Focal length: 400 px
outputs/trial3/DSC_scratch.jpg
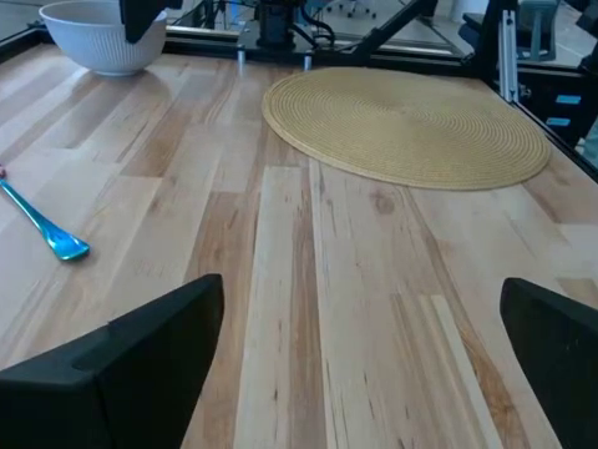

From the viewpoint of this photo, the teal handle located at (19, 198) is 34.0 centimeters away.
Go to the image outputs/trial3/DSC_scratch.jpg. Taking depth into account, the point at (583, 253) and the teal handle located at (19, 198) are 47.7 centimeters apart.
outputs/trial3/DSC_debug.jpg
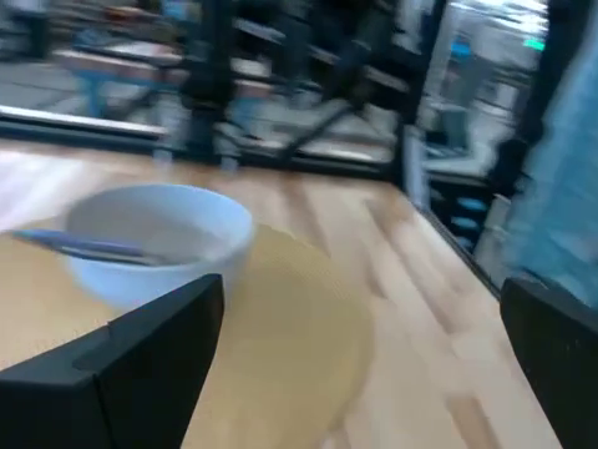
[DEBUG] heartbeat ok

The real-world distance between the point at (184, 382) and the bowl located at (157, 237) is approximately 36.5 centimeters.
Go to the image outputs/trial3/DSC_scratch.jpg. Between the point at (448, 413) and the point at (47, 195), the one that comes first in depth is the point at (448, 413).
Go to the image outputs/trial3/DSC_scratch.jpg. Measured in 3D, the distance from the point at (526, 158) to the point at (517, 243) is 19.0 centimeters.
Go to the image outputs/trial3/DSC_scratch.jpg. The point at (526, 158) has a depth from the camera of 47.7 centimeters.
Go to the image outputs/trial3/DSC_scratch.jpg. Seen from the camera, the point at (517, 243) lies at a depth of 34.1 centimeters.
